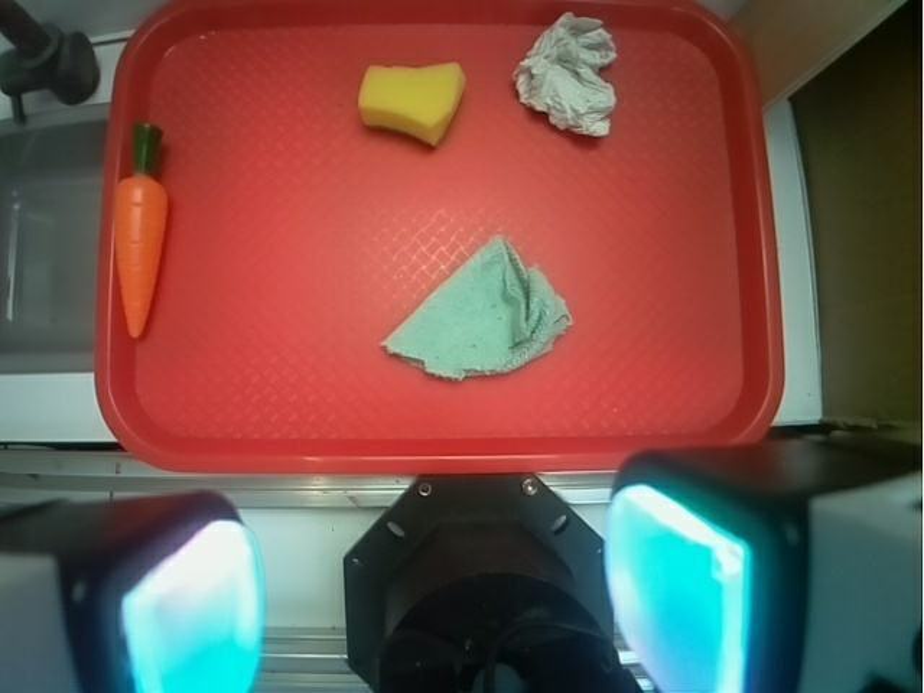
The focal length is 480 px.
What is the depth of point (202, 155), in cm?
29.4
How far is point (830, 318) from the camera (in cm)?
28.9
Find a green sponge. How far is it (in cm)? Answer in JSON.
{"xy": [413, 101], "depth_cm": 26.7}
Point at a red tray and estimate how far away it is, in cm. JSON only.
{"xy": [722, 419], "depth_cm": 28.7}
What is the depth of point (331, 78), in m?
0.298
